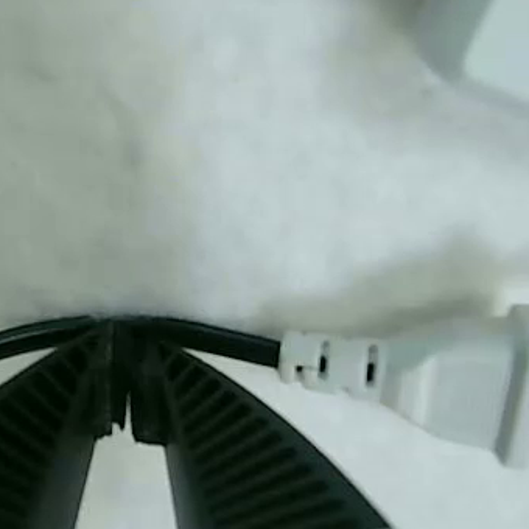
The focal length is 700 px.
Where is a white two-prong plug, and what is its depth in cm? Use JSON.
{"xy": [462, 377], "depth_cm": 12.9}
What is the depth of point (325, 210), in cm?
13.4
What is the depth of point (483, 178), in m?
0.131
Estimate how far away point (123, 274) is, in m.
0.142
